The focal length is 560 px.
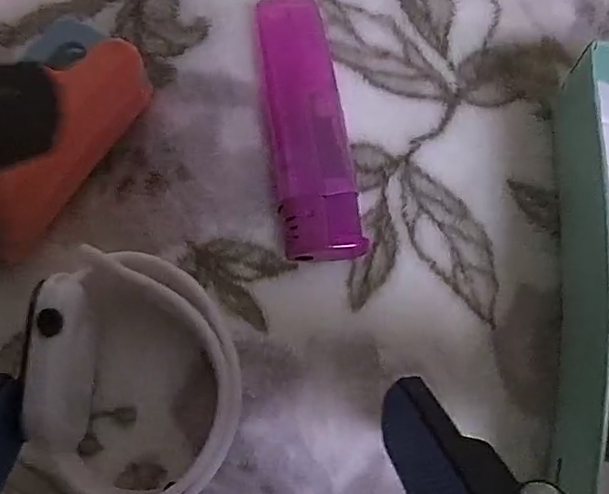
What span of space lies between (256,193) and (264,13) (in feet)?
0.183

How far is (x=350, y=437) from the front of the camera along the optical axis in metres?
0.129

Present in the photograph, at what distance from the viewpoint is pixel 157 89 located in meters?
0.156

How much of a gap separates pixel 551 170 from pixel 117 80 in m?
0.123

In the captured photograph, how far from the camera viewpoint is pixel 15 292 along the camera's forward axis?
137mm

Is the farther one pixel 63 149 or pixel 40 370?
pixel 63 149

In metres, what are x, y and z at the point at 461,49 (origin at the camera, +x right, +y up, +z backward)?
(0.050, 0.060, -0.162)

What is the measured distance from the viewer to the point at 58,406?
0.104m

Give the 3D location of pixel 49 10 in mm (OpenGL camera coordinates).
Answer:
(-86, 83, -167)

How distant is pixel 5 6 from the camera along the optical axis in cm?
16.8

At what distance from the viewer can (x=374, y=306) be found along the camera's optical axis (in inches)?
5.45

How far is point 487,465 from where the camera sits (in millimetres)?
85

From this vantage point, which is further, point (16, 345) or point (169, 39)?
point (169, 39)

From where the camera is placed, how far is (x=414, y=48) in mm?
162

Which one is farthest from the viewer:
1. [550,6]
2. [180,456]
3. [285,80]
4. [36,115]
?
[550,6]

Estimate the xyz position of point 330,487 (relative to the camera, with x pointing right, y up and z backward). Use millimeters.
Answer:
(8, -57, -125)

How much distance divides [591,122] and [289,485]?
0.372 ft

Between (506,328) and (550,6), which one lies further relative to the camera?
(550,6)

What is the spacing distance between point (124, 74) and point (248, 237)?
5.4 cm

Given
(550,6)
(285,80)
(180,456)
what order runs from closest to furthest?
(180,456) → (285,80) → (550,6)

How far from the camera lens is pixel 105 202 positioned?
14.5 centimetres

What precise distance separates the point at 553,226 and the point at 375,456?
77 millimetres

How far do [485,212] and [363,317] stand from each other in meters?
0.044
